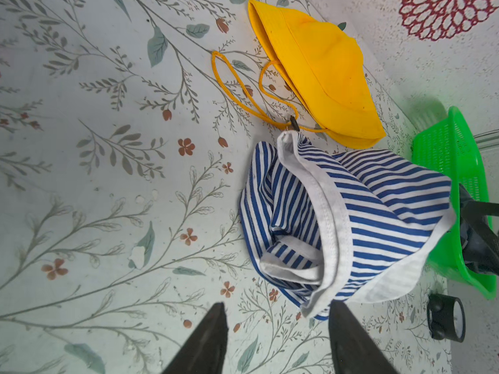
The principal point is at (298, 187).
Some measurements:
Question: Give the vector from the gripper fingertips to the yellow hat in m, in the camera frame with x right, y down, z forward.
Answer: (0.054, -0.234, 0.234)

